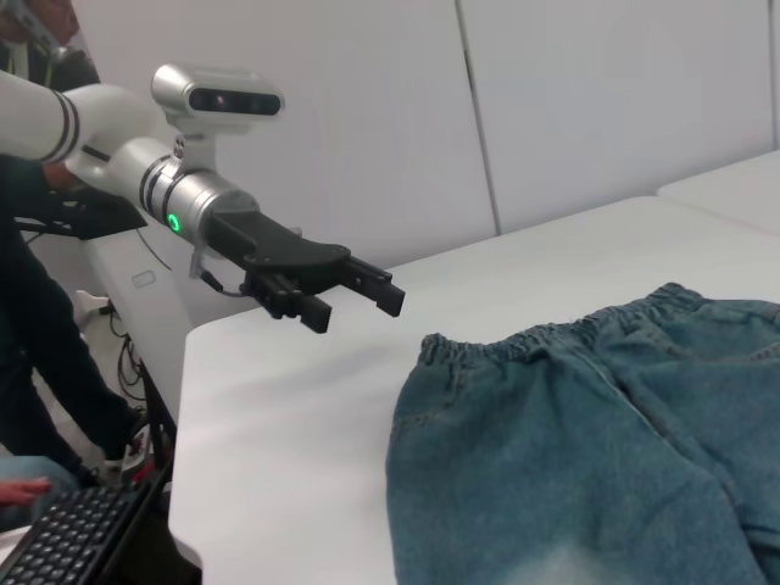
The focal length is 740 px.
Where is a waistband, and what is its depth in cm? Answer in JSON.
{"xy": [673, 299], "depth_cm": 56.1}
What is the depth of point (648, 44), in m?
0.856
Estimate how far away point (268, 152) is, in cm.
80.0
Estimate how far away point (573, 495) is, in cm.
42.7
